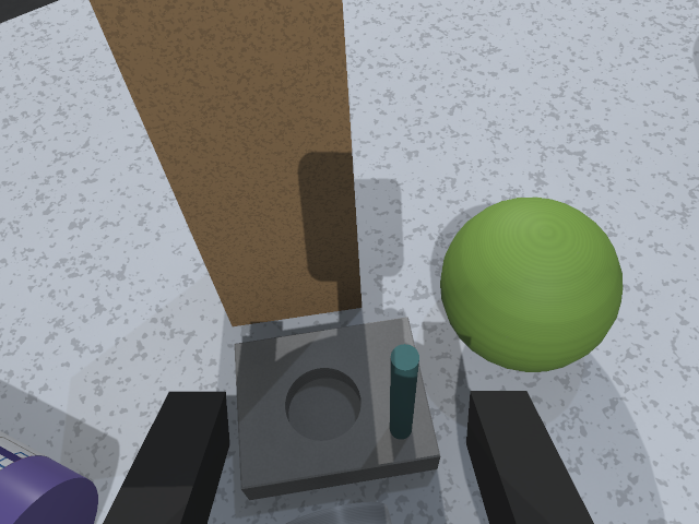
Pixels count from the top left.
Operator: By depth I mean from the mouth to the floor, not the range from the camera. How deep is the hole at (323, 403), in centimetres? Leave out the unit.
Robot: 0.8
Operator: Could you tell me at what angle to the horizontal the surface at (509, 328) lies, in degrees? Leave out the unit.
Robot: 63
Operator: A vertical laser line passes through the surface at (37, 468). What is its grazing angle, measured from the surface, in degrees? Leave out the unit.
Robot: 36
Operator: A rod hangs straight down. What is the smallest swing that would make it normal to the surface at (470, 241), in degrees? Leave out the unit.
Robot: 50
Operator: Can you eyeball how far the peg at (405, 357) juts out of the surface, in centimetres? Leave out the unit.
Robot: 5.1
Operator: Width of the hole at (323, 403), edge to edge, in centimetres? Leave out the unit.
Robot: 2.4
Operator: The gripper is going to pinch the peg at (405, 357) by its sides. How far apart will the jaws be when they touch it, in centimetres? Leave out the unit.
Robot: 0.7
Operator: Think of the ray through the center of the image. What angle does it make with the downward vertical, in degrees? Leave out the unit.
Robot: 34
